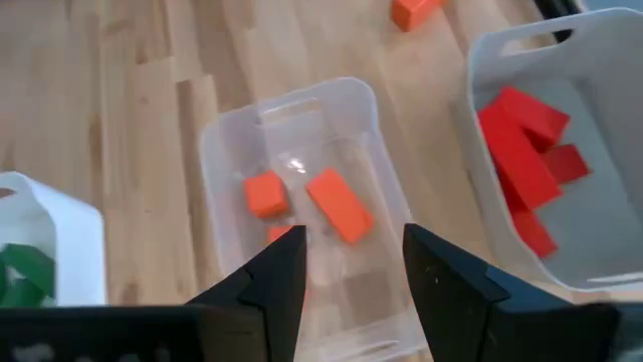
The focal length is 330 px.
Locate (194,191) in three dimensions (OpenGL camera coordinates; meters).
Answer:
(-0.133, -0.009, -0.327)

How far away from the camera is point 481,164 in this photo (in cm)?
26.8

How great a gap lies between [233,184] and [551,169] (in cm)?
29.1

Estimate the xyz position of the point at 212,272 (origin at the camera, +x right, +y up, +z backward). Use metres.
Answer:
(-0.107, -0.083, -0.302)

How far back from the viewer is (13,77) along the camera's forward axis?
390 millimetres

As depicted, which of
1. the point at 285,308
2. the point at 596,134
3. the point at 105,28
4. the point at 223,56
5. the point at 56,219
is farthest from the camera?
the point at 105,28

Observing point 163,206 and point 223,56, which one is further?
point 223,56

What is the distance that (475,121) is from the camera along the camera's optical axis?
0.259 meters

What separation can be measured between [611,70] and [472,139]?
13.7cm

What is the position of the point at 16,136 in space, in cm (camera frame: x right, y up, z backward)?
(-35.1, 5.2, -36.5)

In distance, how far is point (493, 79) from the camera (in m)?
0.309

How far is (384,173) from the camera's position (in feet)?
1.032

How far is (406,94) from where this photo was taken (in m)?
0.340

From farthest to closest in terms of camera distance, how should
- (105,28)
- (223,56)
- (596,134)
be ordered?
(105,28), (223,56), (596,134)

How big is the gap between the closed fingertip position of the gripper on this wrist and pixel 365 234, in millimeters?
195

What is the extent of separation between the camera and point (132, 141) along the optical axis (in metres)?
0.350

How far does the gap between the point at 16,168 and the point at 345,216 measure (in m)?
0.366

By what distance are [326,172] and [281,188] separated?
1.73 inches

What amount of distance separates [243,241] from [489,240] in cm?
22.4

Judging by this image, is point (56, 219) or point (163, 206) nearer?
point (56, 219)

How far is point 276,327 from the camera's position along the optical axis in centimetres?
6.8

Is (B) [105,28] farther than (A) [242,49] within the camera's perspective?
Yes

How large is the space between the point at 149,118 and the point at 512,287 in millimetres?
385

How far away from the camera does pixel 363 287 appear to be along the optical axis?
28.7 cm

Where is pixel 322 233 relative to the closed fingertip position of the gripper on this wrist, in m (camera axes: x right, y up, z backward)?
(-0.015, -0.029, -0.195)

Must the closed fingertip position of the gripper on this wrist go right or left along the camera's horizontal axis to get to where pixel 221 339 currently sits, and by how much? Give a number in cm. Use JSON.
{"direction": "left", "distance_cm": 2.4}

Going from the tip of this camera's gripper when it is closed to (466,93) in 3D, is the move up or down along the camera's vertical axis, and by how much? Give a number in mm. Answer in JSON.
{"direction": "up", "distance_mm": 94}
